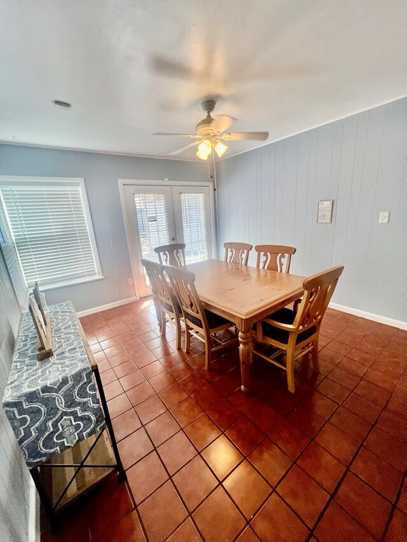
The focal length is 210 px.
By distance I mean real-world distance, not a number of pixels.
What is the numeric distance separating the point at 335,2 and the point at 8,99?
222cm

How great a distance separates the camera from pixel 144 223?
3.61m

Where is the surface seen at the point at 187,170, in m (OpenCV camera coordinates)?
(-0.29, -1.86, 3.96)

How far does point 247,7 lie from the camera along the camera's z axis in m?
1.03

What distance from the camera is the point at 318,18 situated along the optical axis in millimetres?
1123

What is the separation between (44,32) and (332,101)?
2281mm

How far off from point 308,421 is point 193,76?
2529mm

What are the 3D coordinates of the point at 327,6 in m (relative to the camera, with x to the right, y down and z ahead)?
(0.62, -1.31, 1.06)

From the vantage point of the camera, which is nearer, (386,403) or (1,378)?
(1,378)

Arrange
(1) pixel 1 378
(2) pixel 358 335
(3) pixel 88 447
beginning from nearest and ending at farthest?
(1) pixel 1 378, (3) pixel 88 447, (2) pixel 358 335

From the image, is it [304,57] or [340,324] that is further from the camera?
[340,324]

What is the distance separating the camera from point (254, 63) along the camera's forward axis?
1430 millimetres

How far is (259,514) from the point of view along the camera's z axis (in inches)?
40.1

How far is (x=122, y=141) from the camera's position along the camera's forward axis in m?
2.71

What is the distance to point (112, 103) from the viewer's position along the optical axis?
1.79 m

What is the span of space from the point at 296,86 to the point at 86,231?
118 inches

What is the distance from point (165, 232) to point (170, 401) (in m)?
2.80

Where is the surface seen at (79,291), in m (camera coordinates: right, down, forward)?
(-1.86, 0.31, 3.19)

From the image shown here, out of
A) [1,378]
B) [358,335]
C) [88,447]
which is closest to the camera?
[1,378]

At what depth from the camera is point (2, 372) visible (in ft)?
3.39

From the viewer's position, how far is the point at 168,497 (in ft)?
3.65

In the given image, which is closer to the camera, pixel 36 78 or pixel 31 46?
pixel 31 46

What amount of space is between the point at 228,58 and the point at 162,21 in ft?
1.54
